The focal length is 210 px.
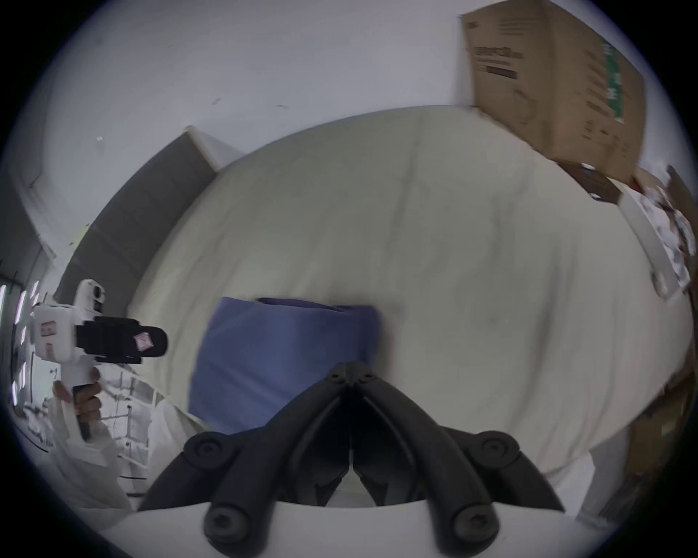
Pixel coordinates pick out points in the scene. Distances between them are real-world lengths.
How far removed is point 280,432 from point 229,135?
1.39m

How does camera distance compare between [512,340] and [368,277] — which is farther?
[368,277]

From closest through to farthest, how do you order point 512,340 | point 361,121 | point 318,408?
point 318,408 < point 512,340 < point 361,121

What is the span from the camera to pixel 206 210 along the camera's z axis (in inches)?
24.84

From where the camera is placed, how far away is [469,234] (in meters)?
0.26

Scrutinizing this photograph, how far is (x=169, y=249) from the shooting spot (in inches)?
22.88

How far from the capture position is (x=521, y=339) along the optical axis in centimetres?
16.6

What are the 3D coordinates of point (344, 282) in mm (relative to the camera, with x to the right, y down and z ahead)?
(-6, 5, 271)

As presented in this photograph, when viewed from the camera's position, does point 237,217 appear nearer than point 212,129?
Yes

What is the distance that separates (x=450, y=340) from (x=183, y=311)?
0.48 m

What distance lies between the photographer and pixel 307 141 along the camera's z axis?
0.70 metres

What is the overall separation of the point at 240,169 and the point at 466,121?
96.7cm

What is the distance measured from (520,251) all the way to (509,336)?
0.414ft

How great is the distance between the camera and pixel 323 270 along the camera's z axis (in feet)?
0.96

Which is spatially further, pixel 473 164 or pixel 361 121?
pixel 361 121

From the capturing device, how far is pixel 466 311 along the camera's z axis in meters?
0.20

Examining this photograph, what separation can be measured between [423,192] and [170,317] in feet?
1.94

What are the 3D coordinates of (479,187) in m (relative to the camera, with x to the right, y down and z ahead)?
(0.238, -0.167, 0.304)

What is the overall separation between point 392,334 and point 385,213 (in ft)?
0.65

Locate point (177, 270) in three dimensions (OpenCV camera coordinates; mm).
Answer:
(-487, -24, 455)

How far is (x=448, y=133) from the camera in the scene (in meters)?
0.47

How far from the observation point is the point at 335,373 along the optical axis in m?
0.09

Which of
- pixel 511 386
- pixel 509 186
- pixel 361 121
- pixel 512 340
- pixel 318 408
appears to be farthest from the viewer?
pixel 361 121
